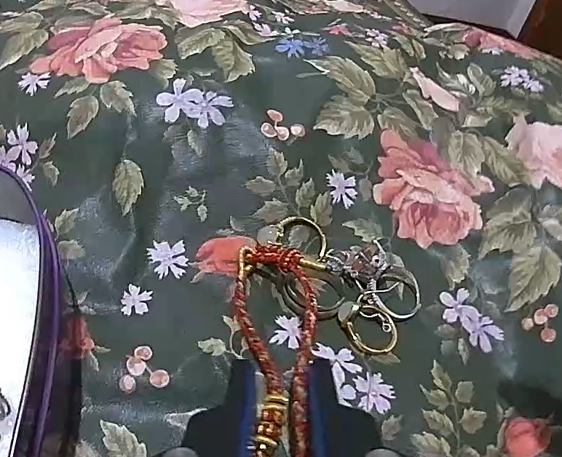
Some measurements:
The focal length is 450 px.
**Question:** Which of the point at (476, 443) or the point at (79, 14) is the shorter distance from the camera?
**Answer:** The point at (476, 443)

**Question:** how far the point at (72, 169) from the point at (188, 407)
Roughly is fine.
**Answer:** 10 cm

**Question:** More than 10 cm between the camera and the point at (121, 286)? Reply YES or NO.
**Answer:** YES

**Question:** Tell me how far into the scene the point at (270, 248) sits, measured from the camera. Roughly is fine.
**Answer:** 16 cm

